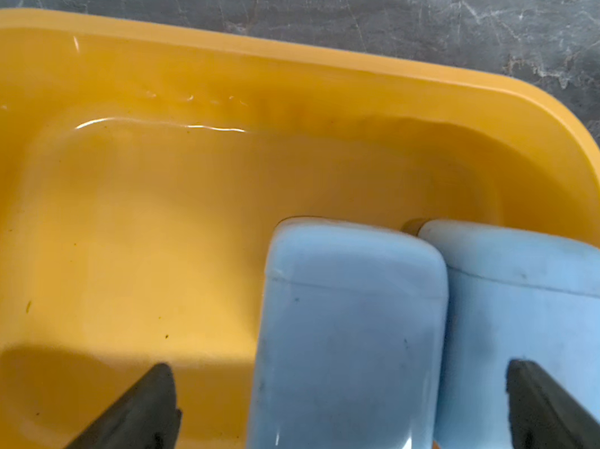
Work out how far left or right the yellow tray near 142,38 is from the claw.
Probably 2 inches left.
how far is the yellow tray near 142,38 in front of gripper along the direction its pointing
Estimated 2 inches.
I want to point straight at the yellow tray near 142,38. In my camera view, up or down?
Up.
